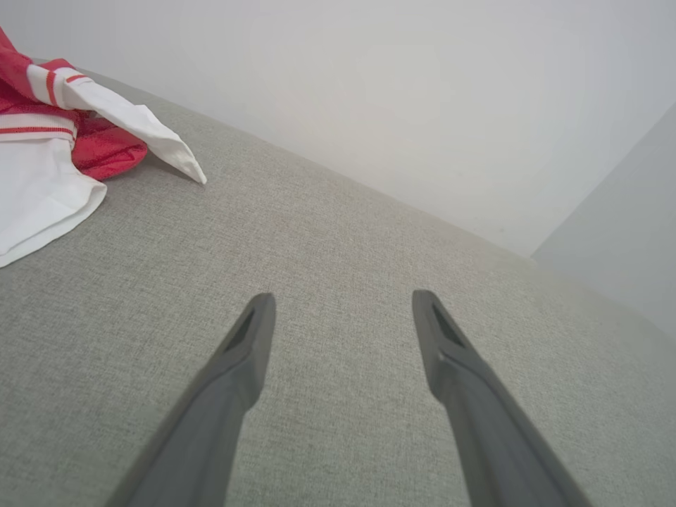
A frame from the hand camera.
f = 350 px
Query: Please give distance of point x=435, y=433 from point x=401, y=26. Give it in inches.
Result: approx 21.3 in
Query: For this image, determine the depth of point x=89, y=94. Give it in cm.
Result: Looks like 22.3 cm.
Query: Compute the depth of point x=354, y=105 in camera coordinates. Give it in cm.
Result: 57.9 cm, roughly.
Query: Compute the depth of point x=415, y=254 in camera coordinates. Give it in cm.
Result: Roughly 35.9 cm from the viewpoint.
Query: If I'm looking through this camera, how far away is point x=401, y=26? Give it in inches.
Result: Estimated at 20.0 in.
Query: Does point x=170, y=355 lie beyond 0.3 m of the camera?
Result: No
